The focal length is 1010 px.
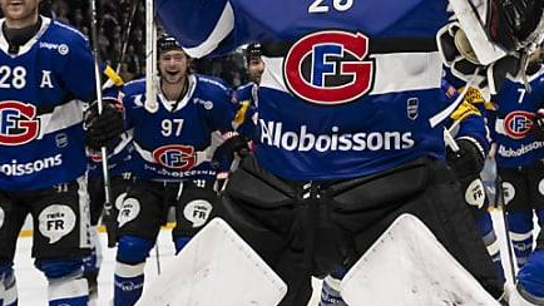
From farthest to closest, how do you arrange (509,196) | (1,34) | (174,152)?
1. (509,196)
2. (174,152)
3. (1,34)

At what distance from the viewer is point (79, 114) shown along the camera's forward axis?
436cm

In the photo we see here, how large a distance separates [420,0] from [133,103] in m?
3.23

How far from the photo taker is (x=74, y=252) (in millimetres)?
4202

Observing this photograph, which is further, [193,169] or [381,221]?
[193,169]

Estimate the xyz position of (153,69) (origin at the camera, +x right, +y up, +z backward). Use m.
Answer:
(-0.28, 0.20, -2.44)

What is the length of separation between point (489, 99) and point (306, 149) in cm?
427

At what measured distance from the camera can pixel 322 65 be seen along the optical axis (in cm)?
235

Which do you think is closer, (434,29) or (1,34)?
(434,29)

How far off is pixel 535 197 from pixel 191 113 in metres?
2.62

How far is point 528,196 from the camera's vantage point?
22.2 feet

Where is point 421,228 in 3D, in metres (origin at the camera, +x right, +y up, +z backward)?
(0.32, -0.16, -2.19)

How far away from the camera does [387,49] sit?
2.33 meters

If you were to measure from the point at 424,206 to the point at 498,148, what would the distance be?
4946 millimetres

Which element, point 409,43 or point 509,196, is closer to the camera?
point 409,43

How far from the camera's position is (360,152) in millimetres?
2349

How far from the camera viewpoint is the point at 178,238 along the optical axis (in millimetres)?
5558

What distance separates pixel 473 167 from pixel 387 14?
319cm

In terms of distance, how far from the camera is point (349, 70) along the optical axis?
2339 millimetres

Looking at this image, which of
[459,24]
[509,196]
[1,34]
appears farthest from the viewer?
[509,196]

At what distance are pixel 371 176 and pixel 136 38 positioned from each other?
47.1 ft

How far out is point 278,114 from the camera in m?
2.42

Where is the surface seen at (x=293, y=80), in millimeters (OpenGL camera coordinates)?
(52, 170, -2377)
